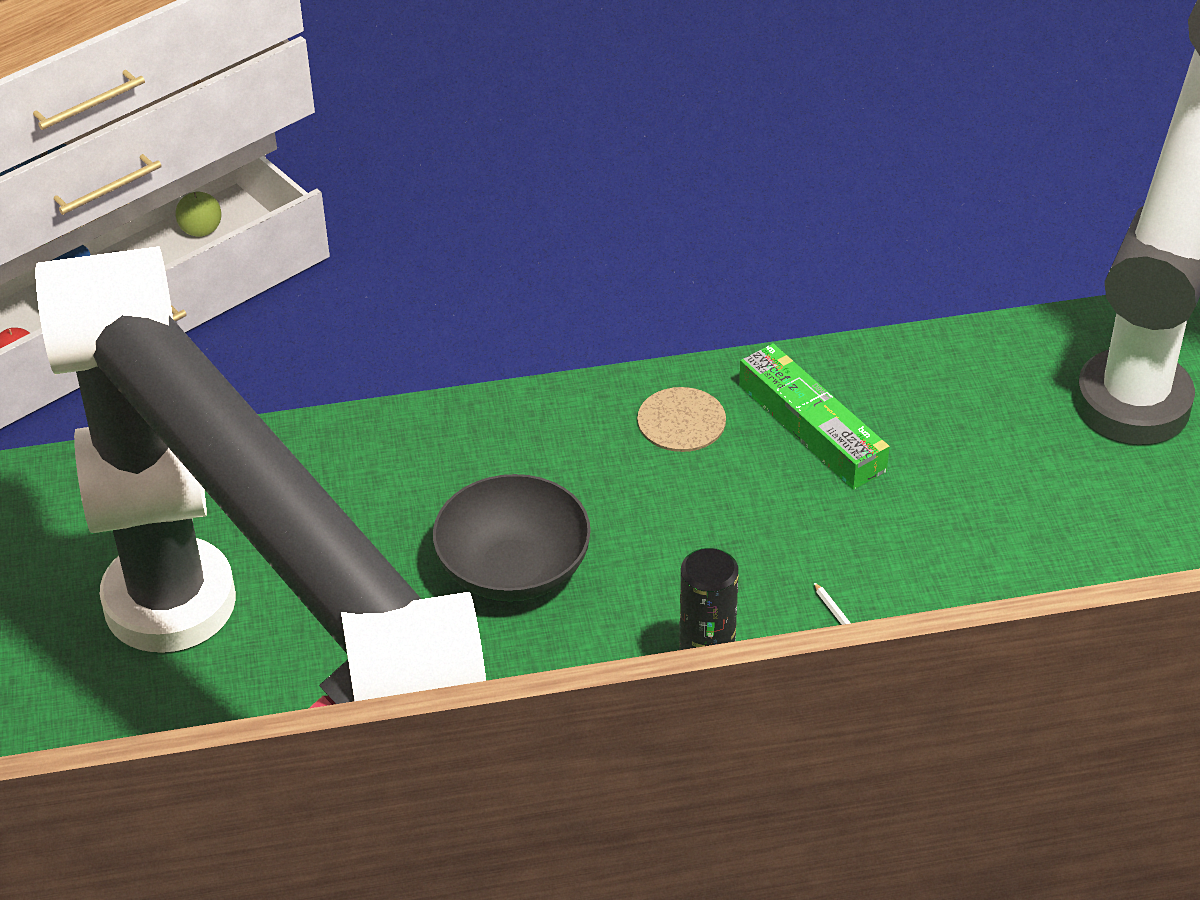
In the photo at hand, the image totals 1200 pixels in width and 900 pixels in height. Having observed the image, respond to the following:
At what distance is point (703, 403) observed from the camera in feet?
7.994

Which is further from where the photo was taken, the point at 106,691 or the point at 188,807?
the point at 106,691

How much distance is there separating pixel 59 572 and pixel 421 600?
1.899 ft

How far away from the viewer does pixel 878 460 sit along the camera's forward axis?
234.5 cm

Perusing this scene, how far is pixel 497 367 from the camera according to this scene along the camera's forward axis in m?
3.465

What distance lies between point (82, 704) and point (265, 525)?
39.6cm

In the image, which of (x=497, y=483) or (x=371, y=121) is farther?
(x=371, y=121)

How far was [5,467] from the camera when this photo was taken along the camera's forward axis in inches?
94.04

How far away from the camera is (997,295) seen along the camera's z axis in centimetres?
356.5

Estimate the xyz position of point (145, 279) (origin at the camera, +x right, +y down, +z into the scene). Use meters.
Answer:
(-0.389, -0.146, 1.962)

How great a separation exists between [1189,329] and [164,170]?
1.512 meters

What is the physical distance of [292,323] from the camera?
3541mm

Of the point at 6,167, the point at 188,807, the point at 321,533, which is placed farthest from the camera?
the point at 6,167

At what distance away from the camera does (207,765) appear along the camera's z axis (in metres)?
1.571

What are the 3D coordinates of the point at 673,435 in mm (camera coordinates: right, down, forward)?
(77, -15, 2403)

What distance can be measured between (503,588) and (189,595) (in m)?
0.303

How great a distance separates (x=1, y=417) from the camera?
3360mm

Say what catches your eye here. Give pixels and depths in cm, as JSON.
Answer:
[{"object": "box", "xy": [814, 416], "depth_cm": 237.1}, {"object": "bowl", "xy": [511, 536], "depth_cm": 230.5}]
